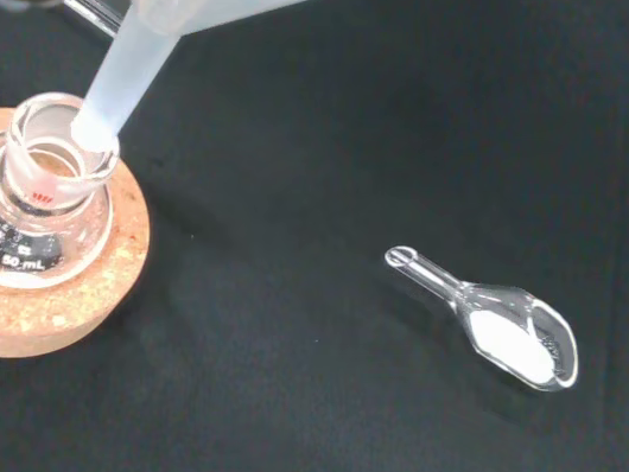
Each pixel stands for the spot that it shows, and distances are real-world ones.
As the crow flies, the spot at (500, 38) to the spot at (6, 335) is 346 mm.
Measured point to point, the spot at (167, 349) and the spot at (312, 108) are 143 mm apart.
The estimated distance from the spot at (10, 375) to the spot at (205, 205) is 101 mm.
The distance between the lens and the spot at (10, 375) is 235 mm.
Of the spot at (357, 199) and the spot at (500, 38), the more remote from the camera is the spot at (500, 38).
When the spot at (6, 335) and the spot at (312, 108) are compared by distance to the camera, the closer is the spot at (6, 335).
